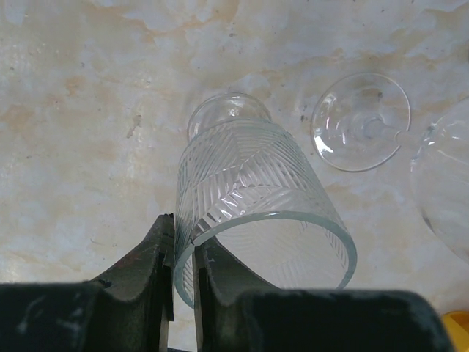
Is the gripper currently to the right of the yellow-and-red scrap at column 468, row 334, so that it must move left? Nope
